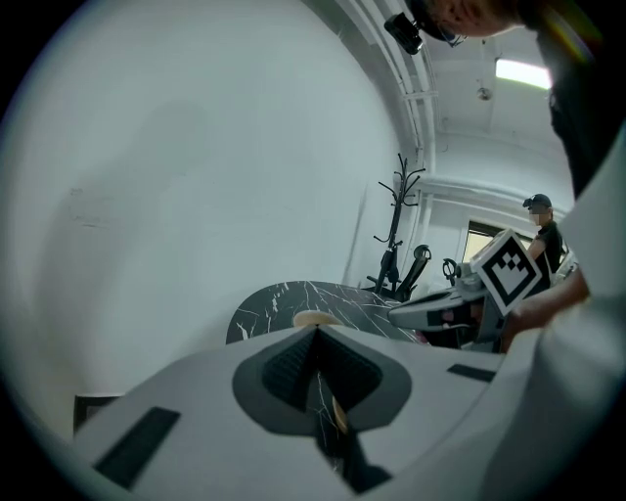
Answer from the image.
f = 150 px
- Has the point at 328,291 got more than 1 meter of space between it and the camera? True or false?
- false
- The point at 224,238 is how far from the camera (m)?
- roughly 0.545 meters
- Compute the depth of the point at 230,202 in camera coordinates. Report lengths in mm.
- roughly 531 millimeters
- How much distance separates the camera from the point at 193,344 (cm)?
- roughly 49.6 centimeters
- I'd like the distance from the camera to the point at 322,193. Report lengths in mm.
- roughly 886 millimeters
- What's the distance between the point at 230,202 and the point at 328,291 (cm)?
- roughly 57.1 centimeters
